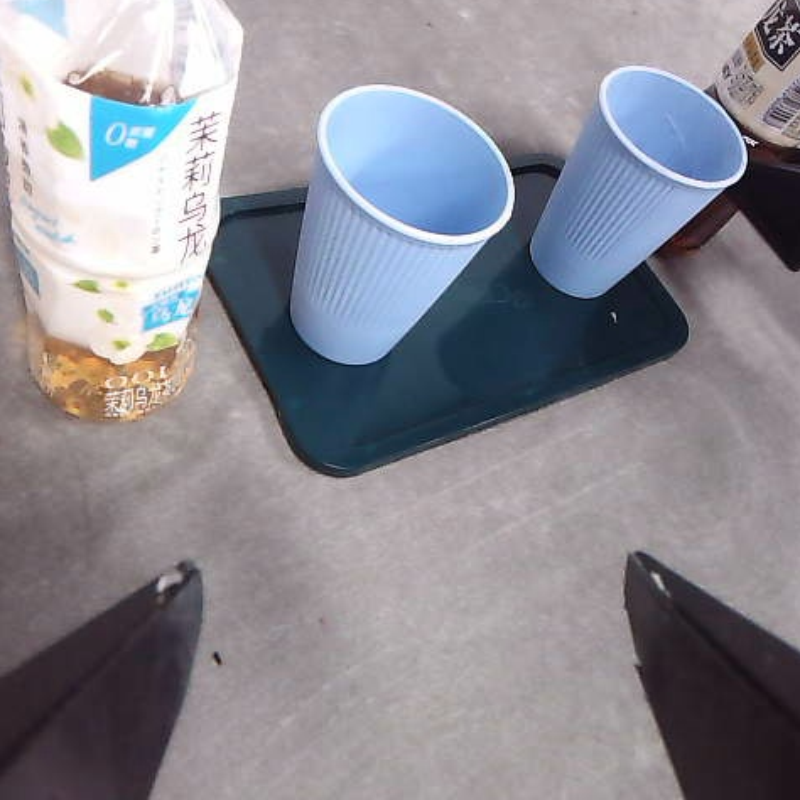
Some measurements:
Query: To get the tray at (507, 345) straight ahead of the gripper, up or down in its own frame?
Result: down
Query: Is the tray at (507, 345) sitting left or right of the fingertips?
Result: right
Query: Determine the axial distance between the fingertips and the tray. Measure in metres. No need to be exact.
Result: 0.30
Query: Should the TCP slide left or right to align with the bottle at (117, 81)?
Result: left
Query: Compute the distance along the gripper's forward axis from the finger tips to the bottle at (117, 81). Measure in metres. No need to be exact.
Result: 0.10
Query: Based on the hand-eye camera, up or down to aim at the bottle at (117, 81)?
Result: up
